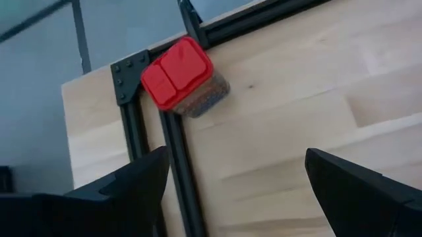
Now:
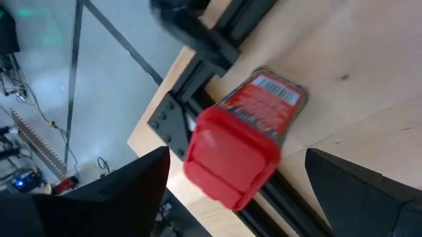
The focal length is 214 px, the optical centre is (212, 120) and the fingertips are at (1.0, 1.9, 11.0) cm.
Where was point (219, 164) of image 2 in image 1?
[175, 67]
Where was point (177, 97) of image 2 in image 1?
[151, 56]
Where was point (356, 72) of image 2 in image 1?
[261, 84]
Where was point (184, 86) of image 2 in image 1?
[161, 53]
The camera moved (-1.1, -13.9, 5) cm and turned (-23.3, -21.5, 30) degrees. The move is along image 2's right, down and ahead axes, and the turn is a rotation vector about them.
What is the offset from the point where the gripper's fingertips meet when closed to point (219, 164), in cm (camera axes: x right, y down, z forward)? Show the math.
Match in image 1: (175, 67)
Lens distortion: small
Corrected for the turn = (175, 67) rotated by (23.3, 21.5, -30) degrees = (203, -26)
Shift in y = -26 - 164 = -190 px
Pixels from centre = -26 - 120 = -146 px
Depth = (focal length * move down - pixels from centre * move ahead) / shift = (214 * (-13.9) - (-146) * 5) / (-190) = (-2974.6 - (-730)) / (-190) = -2244.6 / (-190) = 11.8 cm
Right of the camera = (x - centre x) * depth / focal length = (219 - 212) * 11.8 / 214 = 0.4 cm
Down from the camera = (y - centre y) * depth / focal length = (164 - 120) * 11.8 / 214 = 2.4 cm
From the fingertips = (right, down, depth) - fingertips = (0.4, 2.4, 11.8) - (1.0, 1.9, 11.0) = (-0.6, 0.5, 0.8) cm
Between the fingers? maybe
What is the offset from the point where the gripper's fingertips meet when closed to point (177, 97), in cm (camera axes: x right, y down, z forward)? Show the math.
Match in image 1: (151, 56)
Lens distortion: small
Corrected for the turn = (151, 56) rotated by (23.3, 21.5, -30) degrees = (175, -19)
Shift in y = -19 - 97 = -116 px
Pixels from centre = -19 - 120 = -139 px
Depth = (focal length * move down - pixels from centre * move ahead) / shift = (214 * (-13.9) - (-139) * 5) / (-116) = (-2974.6 - (-695)) / (-116) = -2279.6 / (-116) = 19.7 cm
Right of the camera = (x - centre x) * depth / focal length = (177 - 212) * 19.7 / 214 = -3.2 cm
Down from the camera = (y - centre y) * depth / focal length = (97 - 120) * 19.7 / 214 = -2.1 cm
From the fingertips = (right, down, depth) - fingertips = (-3.2, -2.1, 19.7) - (1.0, 1.9, 11.0) = (-4.2, -4.0, 8.7) cm
Between the fingers? no
